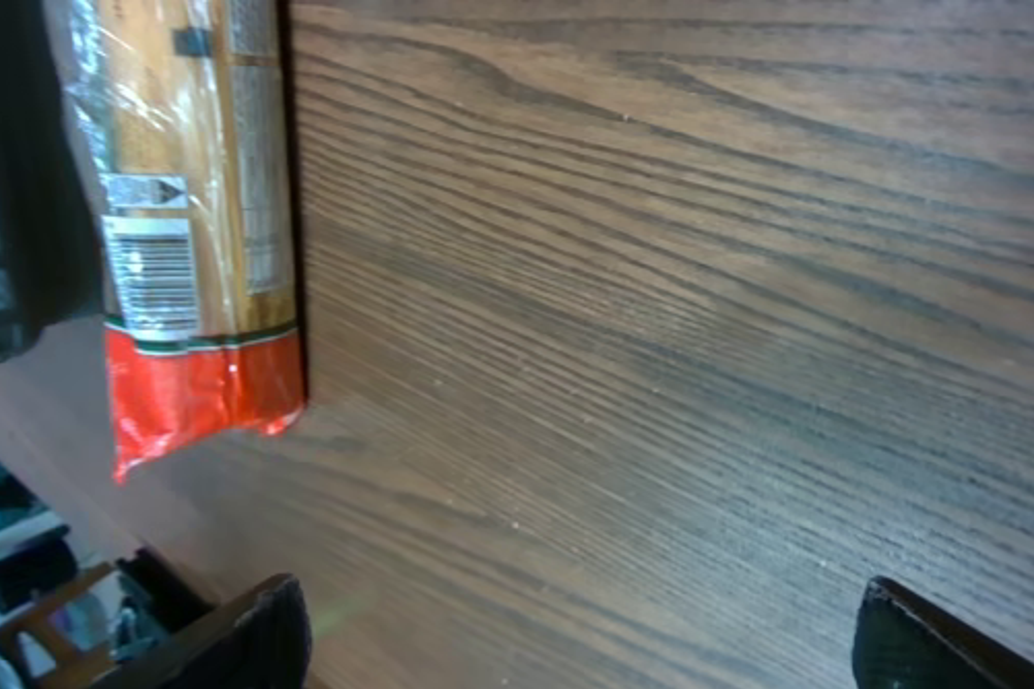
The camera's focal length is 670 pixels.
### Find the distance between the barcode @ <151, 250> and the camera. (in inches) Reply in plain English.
The barcode @ <151, 250> lies at roughly 9.1 inches from the camera.

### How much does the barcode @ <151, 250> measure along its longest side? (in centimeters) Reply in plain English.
The real-world length of the barcode @ <151, 250> comes to approximately 4.4 centimeters.

